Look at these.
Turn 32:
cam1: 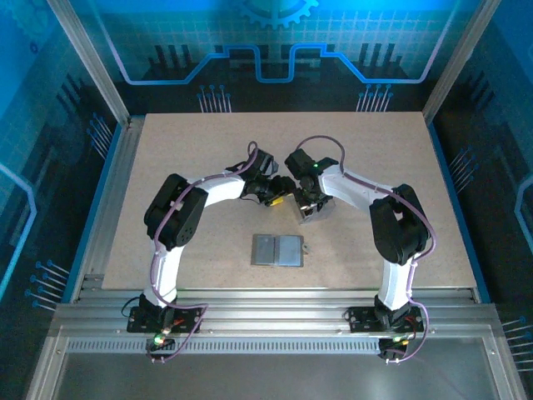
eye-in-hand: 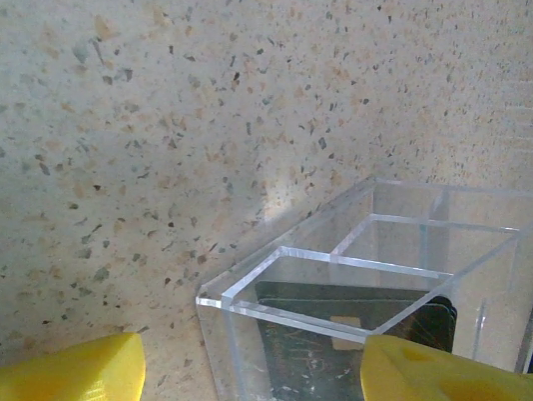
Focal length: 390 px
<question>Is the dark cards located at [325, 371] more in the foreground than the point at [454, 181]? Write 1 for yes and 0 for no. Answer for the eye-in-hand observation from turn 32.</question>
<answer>1.</answer>
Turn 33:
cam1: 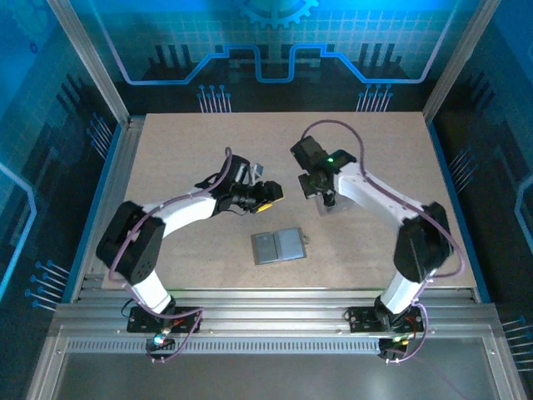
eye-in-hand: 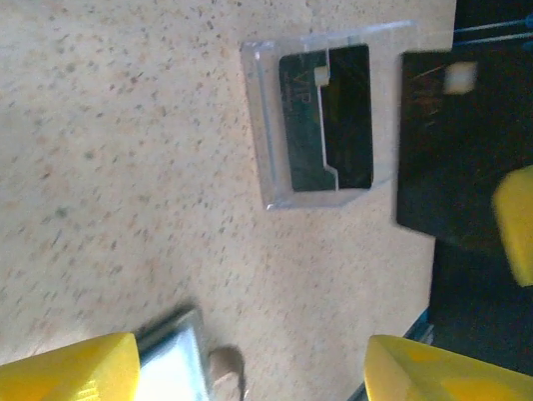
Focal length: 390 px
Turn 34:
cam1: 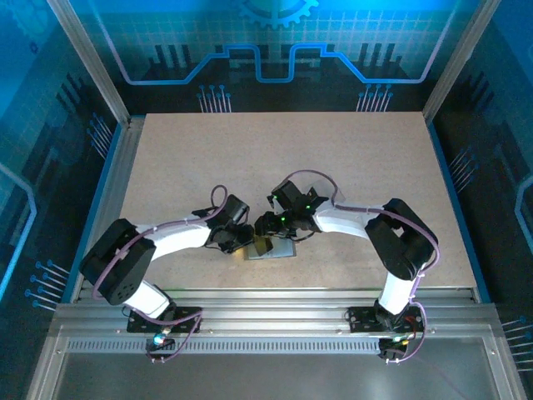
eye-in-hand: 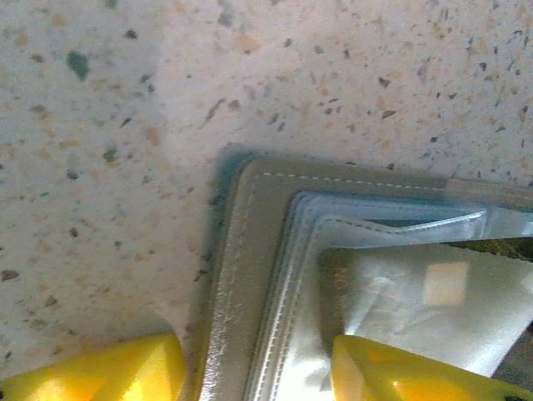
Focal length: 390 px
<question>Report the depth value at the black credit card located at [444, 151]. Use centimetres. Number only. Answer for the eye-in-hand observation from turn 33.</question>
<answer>16.9</answer>
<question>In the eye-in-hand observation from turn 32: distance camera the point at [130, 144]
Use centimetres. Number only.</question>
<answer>8.6</answer>
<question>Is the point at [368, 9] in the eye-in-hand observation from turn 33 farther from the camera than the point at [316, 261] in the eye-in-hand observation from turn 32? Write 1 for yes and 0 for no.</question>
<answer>1</answer>
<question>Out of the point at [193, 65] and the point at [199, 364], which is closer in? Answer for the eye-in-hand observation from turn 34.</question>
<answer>point at [193, 65]</answer>
